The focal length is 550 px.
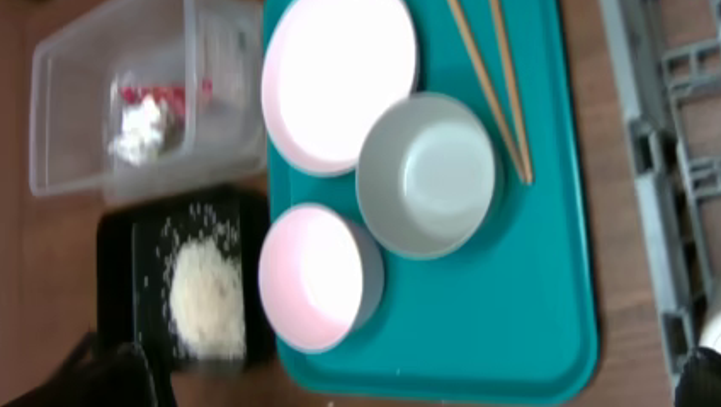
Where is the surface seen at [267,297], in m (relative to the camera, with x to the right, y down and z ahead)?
(-0.080, 0.082, 0.502)

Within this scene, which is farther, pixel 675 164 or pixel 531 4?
pixel 531 4

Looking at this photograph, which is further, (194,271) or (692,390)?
(194,271)

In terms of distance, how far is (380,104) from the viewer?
0.483m

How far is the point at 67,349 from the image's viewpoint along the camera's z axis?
0.834 m

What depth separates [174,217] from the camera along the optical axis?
2.212ft

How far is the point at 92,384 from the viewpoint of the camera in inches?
3.32

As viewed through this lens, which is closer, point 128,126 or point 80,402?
point 80,402

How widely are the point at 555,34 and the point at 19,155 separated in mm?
924

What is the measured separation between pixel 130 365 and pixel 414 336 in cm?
38.2

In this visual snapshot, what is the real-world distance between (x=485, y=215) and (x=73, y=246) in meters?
0.677

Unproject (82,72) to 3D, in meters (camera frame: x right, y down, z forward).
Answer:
(-0.358, -0.171, 0.739)

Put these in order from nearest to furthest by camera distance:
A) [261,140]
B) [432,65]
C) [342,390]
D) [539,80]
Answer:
[539,80] < [432,65] < [342,390] < [261,140]

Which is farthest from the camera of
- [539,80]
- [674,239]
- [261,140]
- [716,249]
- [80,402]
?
[261,140]

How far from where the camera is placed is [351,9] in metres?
0.503

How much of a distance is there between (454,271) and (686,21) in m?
0.243

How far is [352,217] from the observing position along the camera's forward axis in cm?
50.3

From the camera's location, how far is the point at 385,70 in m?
0.480

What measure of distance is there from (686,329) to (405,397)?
0.247 meters

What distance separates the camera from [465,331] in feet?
1.408

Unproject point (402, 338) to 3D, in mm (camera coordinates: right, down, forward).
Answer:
(36, 112, 466)

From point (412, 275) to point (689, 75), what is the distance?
255 mm

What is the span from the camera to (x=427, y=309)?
45.1cm
